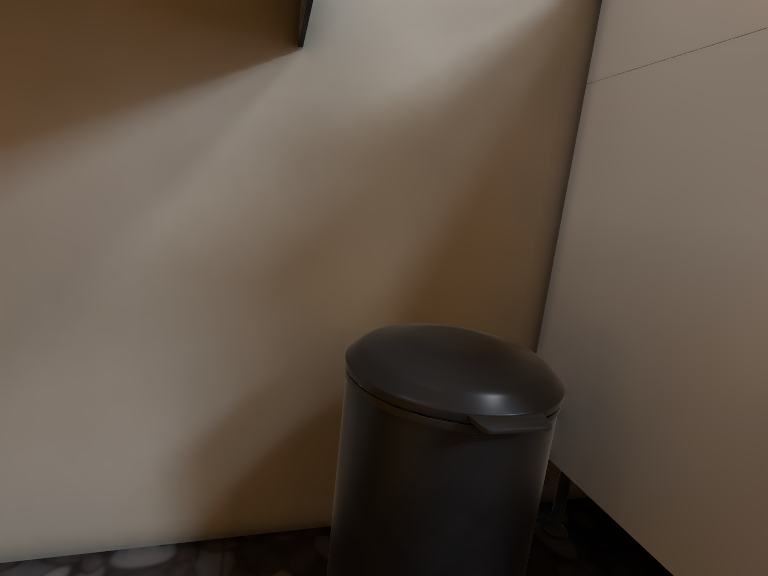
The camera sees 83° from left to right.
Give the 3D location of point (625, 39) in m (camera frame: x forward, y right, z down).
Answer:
(0.602, 0.335, -0.344)

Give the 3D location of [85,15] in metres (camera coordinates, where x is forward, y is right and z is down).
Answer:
(0.485, -0.333, -0.304)

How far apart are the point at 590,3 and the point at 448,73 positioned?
0.819 ft

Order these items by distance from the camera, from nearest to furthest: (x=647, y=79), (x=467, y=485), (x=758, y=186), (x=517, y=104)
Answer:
(x=467, y=485) < (x=758, y=186) < (x=647, y=79) < (x=517, y=104)

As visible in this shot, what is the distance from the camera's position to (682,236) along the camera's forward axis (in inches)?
20.00

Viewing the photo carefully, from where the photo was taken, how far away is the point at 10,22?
18.47 inches

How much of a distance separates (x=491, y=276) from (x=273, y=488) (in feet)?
1.568

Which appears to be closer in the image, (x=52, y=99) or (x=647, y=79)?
(x=52, y=99)

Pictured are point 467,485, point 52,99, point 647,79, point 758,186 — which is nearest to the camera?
point 467,485

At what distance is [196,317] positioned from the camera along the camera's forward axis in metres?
0.589

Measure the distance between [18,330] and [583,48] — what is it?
86.6 cm

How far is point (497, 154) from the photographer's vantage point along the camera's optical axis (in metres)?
0.656

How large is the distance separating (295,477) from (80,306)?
39.0 centimetres

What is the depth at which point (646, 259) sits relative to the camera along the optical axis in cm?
55.3

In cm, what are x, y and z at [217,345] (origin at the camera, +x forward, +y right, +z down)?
(60.4, -23.2, 8.0)

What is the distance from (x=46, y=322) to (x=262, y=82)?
0.403 meters

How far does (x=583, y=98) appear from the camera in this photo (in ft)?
2.215

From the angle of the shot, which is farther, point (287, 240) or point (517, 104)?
point (517, 104)

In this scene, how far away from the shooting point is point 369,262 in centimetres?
63.8

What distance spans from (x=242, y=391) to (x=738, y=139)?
674 mm

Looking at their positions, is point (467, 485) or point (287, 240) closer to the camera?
point (467, 485)

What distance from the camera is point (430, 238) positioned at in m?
0.656

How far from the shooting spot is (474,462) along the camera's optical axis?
401 mm
